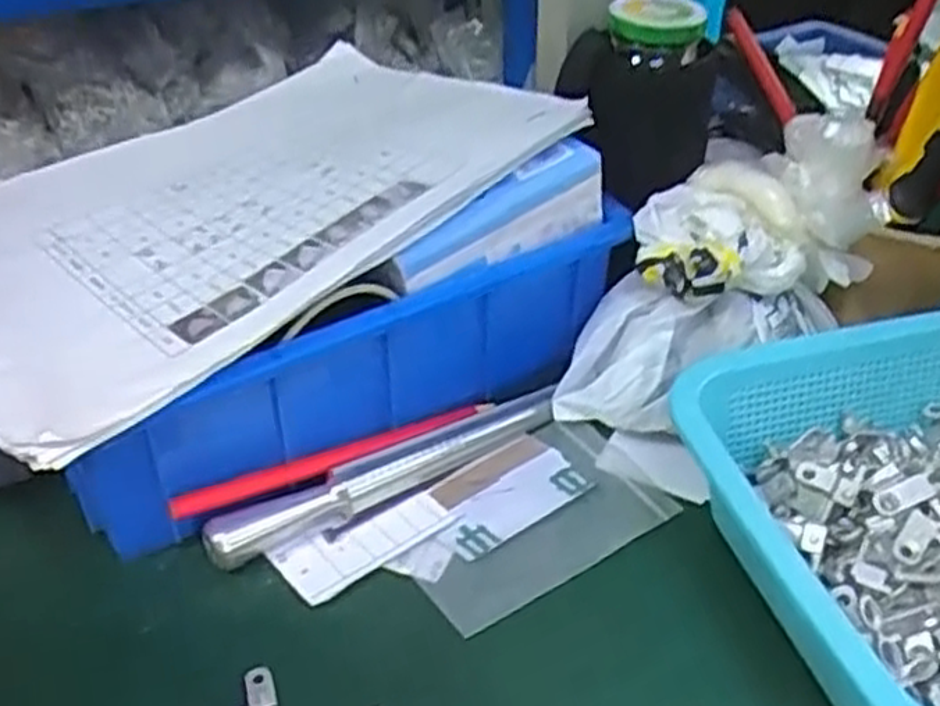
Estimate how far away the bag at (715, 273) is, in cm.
46.7
